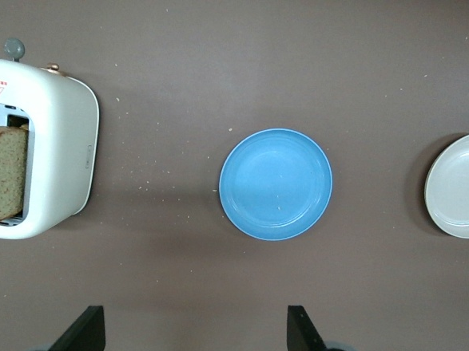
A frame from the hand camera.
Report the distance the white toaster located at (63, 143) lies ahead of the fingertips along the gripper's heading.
24.8 centimetres
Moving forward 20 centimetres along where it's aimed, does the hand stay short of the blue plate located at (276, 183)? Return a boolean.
true
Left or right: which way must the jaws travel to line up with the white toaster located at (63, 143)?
left
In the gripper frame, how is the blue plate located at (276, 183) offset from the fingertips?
11.5 centimetres right, 4.8 centimetres up and 39.5 centimetres forward
